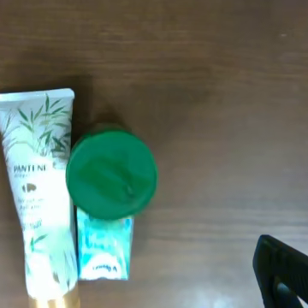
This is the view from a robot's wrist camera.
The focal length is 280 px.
* **the tube near (34, 183) sideways distance from gripper:** left 0.072m
* **the tube near (34, 183) depth (from camera):** 0.237m
